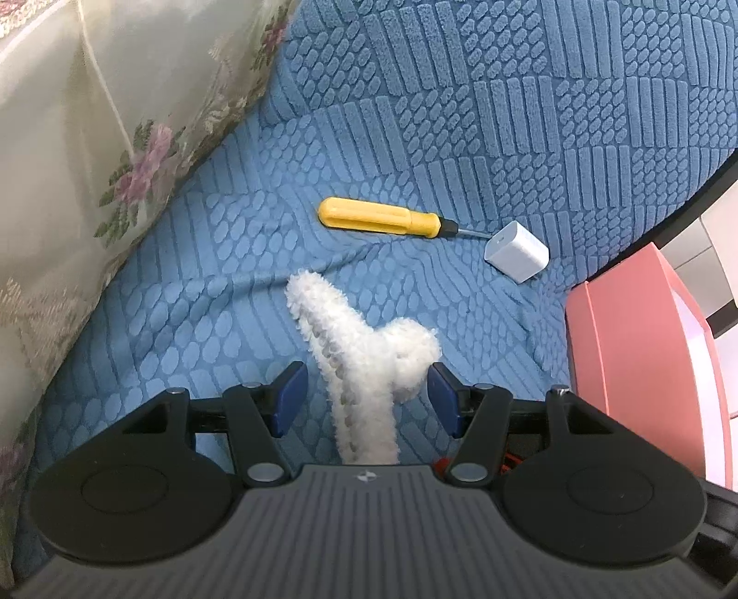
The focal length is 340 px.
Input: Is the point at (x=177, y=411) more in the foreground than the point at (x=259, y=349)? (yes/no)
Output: yes
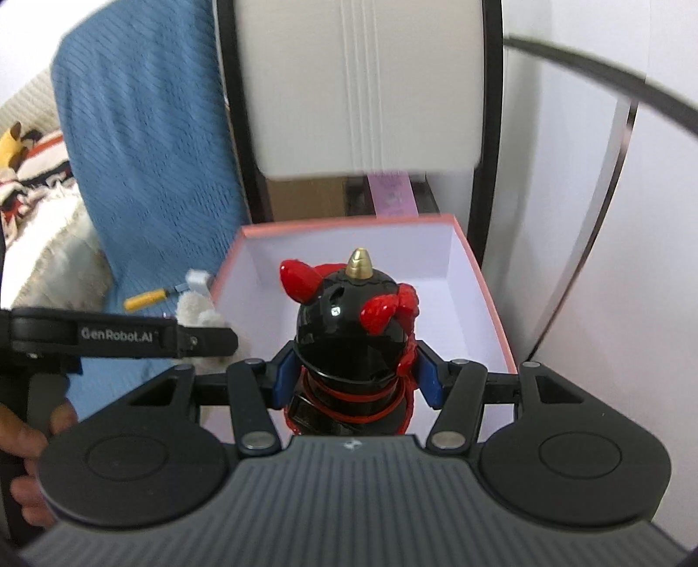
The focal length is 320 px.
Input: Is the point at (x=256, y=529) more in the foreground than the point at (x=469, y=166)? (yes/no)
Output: yes
